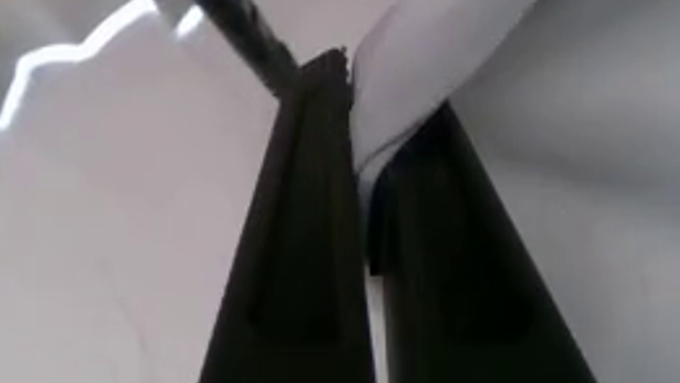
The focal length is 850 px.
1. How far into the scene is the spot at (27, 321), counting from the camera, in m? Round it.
Approximately 1.2 m.
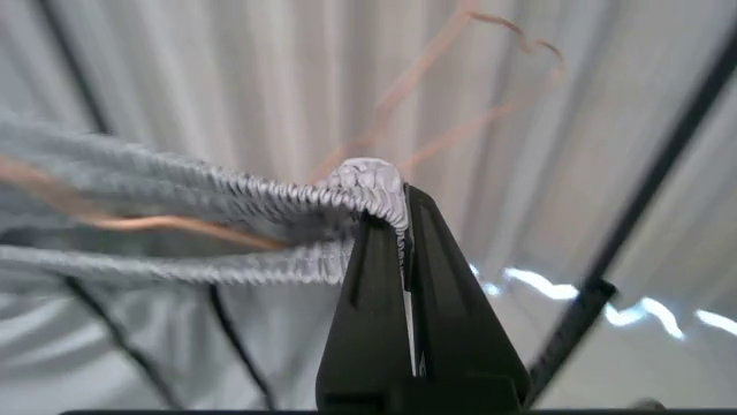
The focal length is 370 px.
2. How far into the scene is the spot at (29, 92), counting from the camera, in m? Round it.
Approximately 1.4 m.
